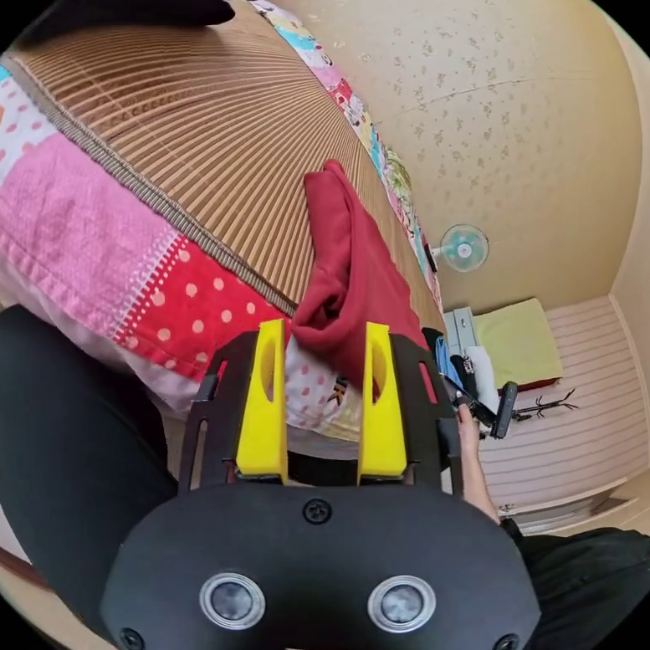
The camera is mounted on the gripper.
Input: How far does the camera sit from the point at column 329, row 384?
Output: 0.3 m
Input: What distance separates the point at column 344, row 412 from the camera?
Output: 0.3 m
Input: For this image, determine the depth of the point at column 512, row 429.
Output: 2.1 m
